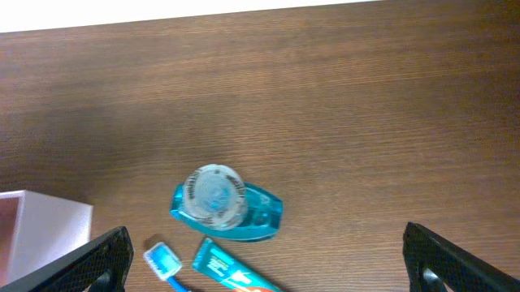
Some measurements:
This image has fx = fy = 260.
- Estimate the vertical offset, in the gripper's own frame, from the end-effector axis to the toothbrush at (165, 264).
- 15.6 centimetres down
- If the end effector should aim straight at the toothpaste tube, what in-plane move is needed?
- 4.4 centimetres left; 15.4 centimetres down
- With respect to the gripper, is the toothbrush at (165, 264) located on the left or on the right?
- left
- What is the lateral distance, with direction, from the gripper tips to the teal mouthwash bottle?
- 1.6 centimetres left
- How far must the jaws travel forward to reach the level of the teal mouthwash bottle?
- approx. 3.4 centimetres
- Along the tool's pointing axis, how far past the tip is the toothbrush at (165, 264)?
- approx. 12.5 centimetres
